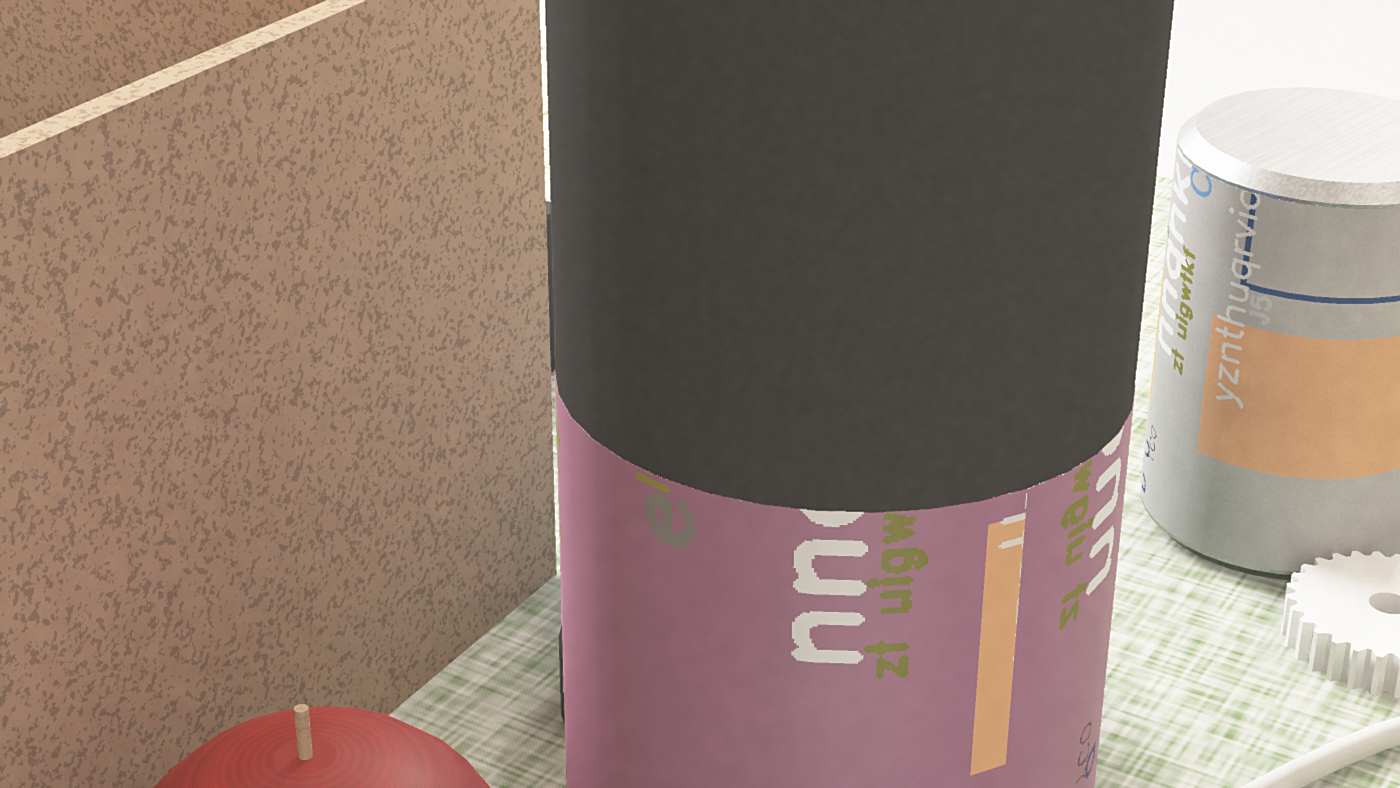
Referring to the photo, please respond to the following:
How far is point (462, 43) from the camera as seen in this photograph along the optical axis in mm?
494

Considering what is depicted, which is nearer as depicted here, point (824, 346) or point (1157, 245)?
point (824, 346)

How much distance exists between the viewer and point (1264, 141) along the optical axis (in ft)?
1.833

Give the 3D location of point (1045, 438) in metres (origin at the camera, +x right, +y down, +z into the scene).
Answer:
(0.048, 0.006, 0.314)

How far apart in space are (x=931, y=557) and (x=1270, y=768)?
0.232 metres

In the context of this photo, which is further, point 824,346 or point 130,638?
point 130,638

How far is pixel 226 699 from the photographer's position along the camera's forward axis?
1.558 feet

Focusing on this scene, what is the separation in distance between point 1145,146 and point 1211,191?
25.2cm

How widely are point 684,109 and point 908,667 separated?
0.285 feet

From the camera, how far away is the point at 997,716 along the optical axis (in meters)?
0.332

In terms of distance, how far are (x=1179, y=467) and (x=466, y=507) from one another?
0.608ft

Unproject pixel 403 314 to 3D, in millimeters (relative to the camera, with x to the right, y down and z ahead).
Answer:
(-65, -17, 499)

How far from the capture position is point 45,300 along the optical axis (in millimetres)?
401

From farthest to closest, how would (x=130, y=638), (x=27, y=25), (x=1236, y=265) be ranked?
(x=27, y=25) > (x=1236, y=265) > (x=130, y=638)

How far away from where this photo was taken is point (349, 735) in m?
0.408

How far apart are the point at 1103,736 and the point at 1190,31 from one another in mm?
2595

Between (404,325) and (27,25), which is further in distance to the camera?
(27,25)

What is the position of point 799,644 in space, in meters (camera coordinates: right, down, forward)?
(0.014, 0.035, 0.320)

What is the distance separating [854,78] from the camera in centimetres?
28.1

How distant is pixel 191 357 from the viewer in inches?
17.29

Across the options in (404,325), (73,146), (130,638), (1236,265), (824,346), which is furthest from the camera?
(1236,265)

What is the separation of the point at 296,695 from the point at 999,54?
271 mm

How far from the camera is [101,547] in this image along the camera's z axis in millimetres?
429
